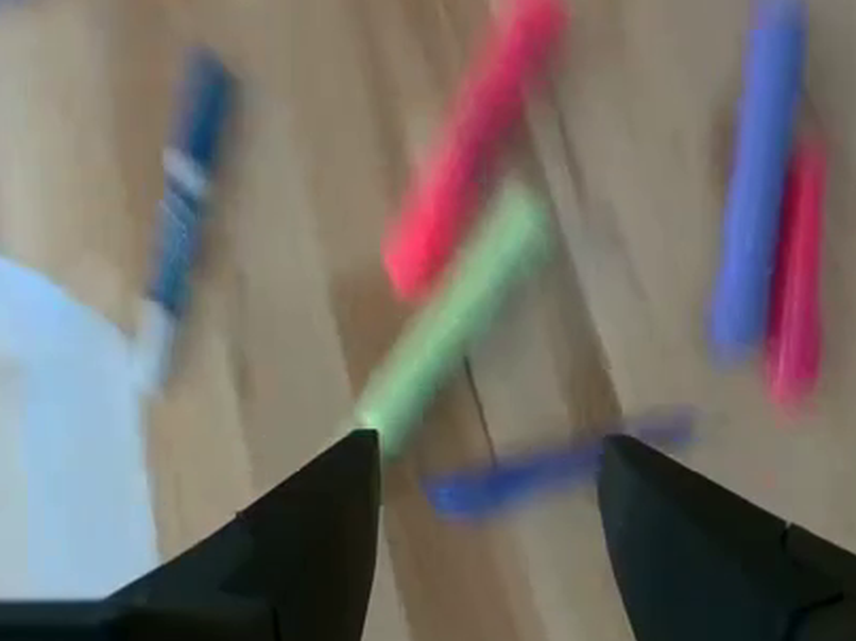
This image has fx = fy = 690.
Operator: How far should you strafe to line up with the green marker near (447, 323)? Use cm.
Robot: 0.8 left
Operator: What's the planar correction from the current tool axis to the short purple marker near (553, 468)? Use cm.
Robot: 2.6 right and 5.7 down
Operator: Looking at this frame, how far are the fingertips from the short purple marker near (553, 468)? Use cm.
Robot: 11.9
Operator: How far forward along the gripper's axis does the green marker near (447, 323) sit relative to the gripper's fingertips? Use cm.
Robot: 11.9
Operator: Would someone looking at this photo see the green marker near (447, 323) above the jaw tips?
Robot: yes
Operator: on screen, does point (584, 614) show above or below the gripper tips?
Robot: below
